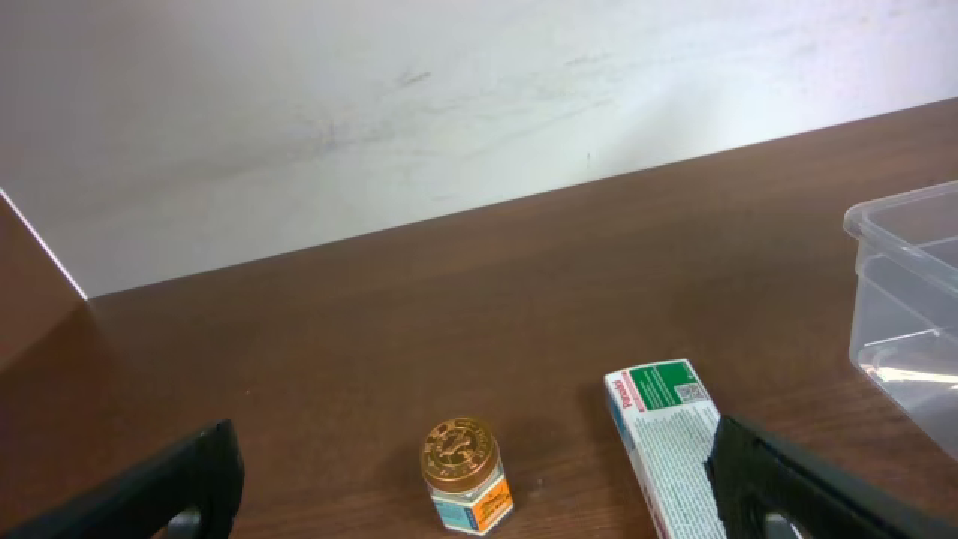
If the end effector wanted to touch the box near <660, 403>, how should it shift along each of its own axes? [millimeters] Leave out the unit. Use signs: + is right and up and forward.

+100, -111, +137

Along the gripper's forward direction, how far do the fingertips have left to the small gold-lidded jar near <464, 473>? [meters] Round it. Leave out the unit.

0.10

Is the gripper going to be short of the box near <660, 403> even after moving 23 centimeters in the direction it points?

No

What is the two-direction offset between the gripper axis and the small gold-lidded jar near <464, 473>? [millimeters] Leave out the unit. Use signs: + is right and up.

-7, -118

